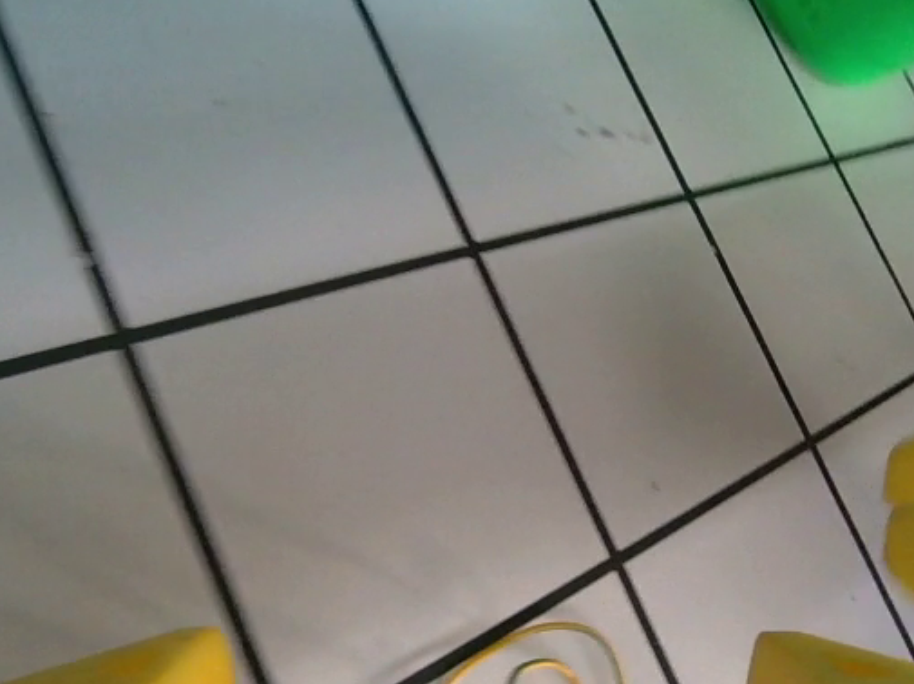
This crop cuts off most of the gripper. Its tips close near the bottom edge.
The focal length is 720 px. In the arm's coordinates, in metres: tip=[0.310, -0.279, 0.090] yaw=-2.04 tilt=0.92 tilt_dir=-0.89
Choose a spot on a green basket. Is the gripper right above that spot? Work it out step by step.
Green basket: pixel (856, 22)
Going straight down, the gripper lands at: (318, 667)
Error right in the image ≈ 0.194 m
Error up in the image ≈ 0.250 m
Image right, in the arm's axes = (cos(yaw), sin(yaw)) = (cos(-2.04), sin(-2.04)) = (-0.452, -0.892)
Image up, in the arm's axes = (-sin(yaw), cos(yaw)) = (0.892, -0.452)
Move = error right × image right + error up × image up = 0.194 × (-0.452, -0.892) + 0.250 × (0.892, -0.452) = (0.135, -0.286) m
New position = tip + move = (0.310, -0.279) + (0.135, -0.286) = (0.445, -0.565) m
Distance to move = √(0.135² + (-0.286)²) = 0.316 m
Lined up (within 0.02 m)? 0.316 ≥ 0.02, so no
